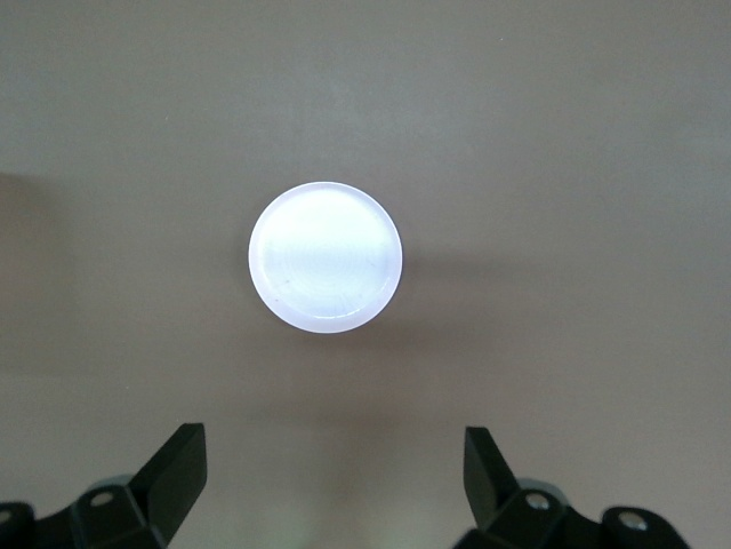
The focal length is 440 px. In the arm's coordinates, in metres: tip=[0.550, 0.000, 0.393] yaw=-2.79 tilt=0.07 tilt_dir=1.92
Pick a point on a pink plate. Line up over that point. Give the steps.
Pink plate: at (326, 257)
Going straight down, the gripper lands at: (356, 266)
Gap right in the picture ≈ -0.037 m
Gap up in the picture ≈ 0.012 m
Picture right, in the arm's axes = (cos(yaw), sin(yaw)) = (cos(-2.79), sin(-2.79)) = (-0.939, -0.344)
Picture up, in the arm's axes = (-sin(yaw), cos(yaw)) = (0.344, -0.939)
Move = gap right · picture right + gap up · picture up = -0.037 · (-0.939, -0.344) + 0.012 · (0.344, -0.939) = (0.039, 0.001) m
New position = tip + move = (0.550, 0.000) + (0.039, 0.001) = (0.589, 0.001) m
Distance to move = √(0.039² + 0.001²) = 0.039 m
Lined up before the move (within 0.02 m)? 0.039 ≥ 0.02, so no
